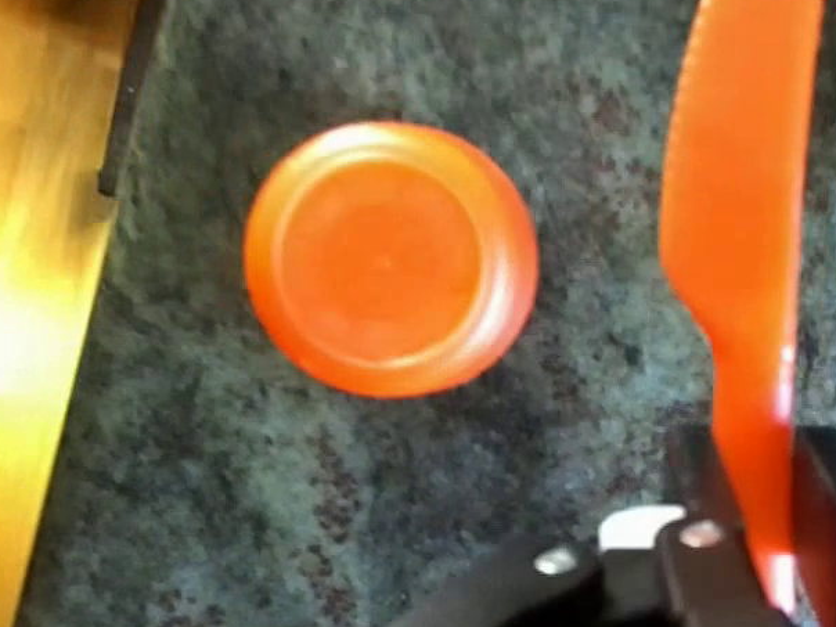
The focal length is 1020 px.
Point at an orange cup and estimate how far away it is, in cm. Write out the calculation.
Pixel: (377, 258)
Opposite edges: (390, 121), (390, 399)
Apparent size = 399 - 121 = 278 px
Actual size ~ 5.9 cm
Depth = focal length * actual size / apparent size = 1020 * 5.9 / 278 = 21.6 cm
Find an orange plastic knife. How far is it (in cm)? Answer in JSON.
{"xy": [741, 155], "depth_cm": 15.4}
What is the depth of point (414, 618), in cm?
11.0
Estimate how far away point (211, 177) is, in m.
0.289
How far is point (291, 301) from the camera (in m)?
0.212
